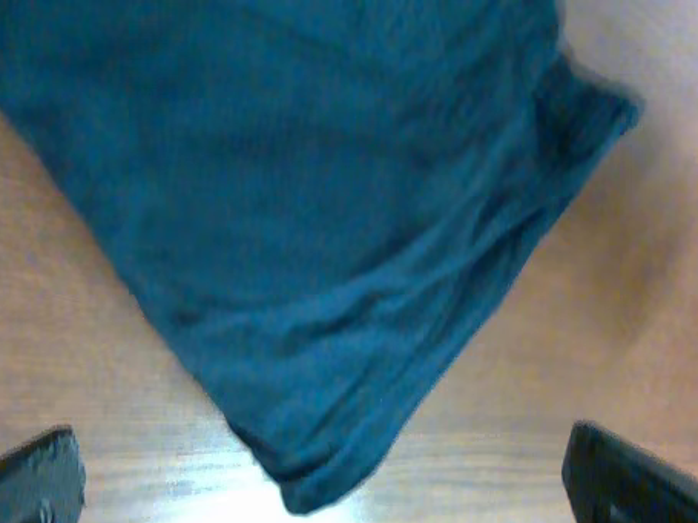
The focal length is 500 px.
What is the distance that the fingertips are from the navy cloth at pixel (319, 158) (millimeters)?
157 millimeters in a straight line.
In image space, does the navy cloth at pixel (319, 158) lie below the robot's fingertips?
No.
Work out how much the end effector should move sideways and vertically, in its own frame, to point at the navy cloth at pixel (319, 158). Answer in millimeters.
It's 2 millimeters left and 21 millimeters up in the gripper's frame.
